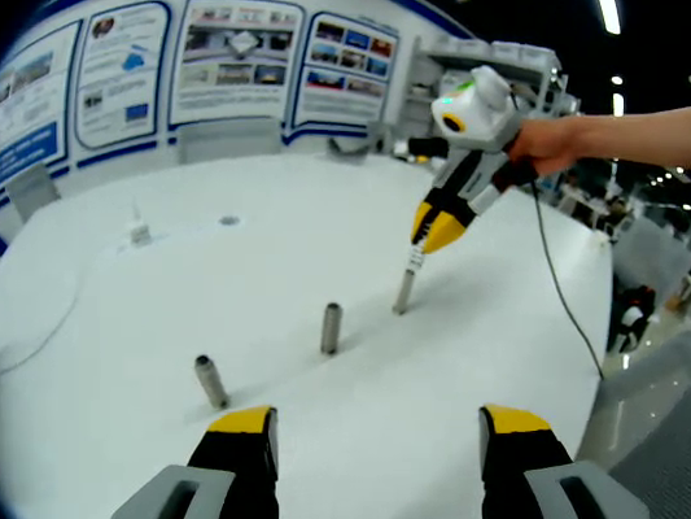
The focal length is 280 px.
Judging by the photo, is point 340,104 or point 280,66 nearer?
point 280,66

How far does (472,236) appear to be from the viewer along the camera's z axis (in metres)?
0.57

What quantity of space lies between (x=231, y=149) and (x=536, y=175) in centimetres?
100.9

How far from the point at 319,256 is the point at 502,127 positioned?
29.5 cm

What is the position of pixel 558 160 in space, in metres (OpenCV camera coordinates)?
(0.235, -0.120, 0.229)

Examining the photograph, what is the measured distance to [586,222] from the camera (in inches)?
148.55

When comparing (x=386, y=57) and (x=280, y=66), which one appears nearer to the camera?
(x=280, y=66)

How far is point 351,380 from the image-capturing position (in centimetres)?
23.0

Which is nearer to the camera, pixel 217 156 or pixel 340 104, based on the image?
pixel 217 156

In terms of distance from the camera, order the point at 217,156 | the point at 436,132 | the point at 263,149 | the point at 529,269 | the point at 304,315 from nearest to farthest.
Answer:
the point at 304,315 < the point at 529,269 < the point at 217,156 < the point at 263,149 < the point at 436,132

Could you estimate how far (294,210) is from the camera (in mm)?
546

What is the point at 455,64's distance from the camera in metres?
2.21

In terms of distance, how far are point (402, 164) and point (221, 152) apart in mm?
794

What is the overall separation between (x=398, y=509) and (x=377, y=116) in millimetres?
2882

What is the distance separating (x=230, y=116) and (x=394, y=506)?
2258mm

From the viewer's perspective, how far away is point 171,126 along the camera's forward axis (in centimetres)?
152.6

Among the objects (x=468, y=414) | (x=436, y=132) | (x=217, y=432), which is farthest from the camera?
(x=436, y=132)

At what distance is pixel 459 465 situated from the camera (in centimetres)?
16.0

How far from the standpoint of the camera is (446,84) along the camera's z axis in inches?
87.67

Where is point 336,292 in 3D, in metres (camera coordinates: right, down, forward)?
(-0.011, 0.041, 0.338)

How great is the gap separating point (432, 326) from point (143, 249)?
447 millimetres

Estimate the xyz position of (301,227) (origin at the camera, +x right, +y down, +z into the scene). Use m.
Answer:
(-0.078, -0.056, 0.482)

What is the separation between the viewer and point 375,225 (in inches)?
21.04
